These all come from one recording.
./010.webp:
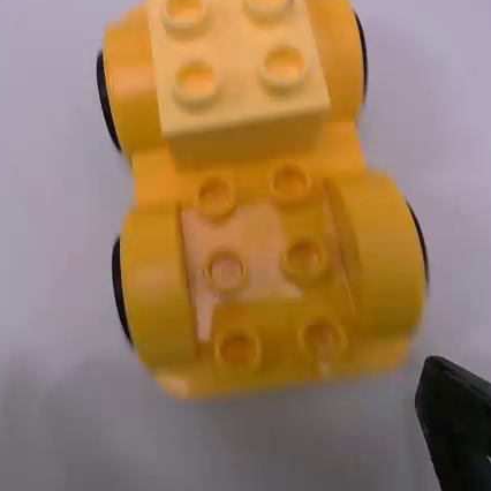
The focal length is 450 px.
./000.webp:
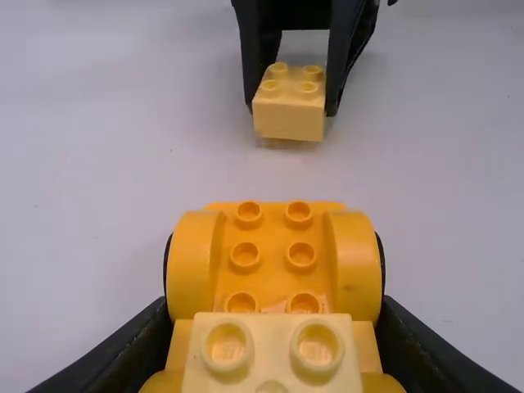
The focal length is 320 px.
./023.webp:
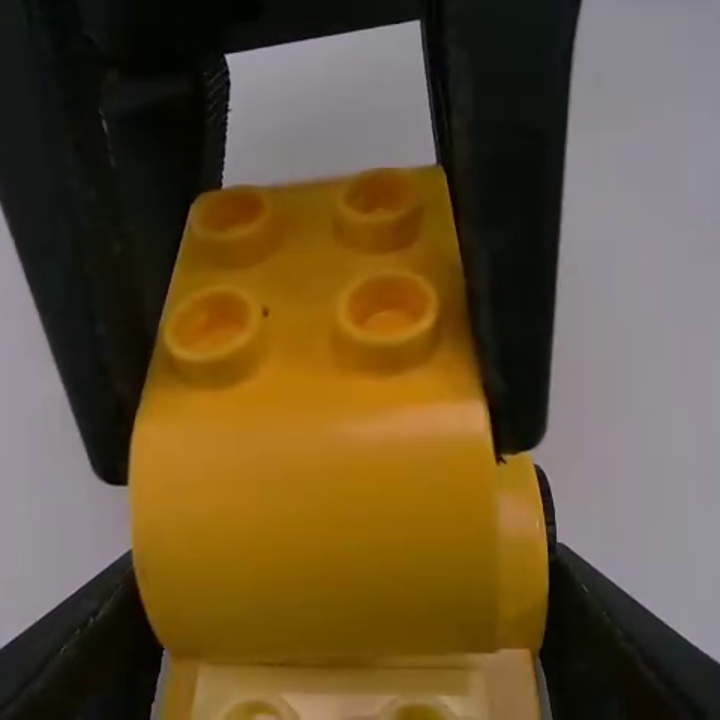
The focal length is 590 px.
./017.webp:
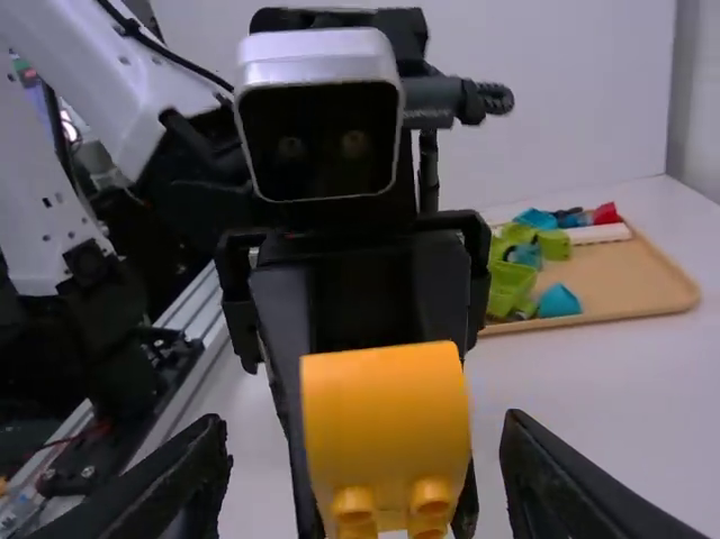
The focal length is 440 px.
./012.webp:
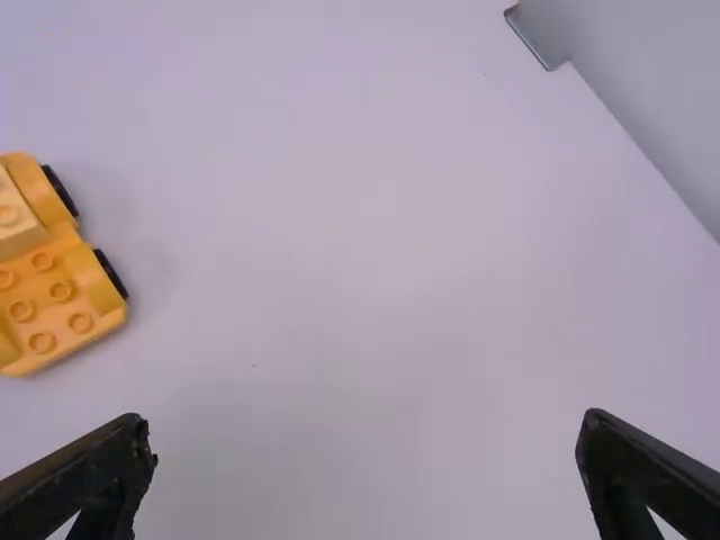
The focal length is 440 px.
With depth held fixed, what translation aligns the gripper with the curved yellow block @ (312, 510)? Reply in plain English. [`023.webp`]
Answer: Aiming the tool tip at the curved yellow block @ (312, 510) without moving forward requires 0.3 centimetres to the left and 3.7 centimetres up.
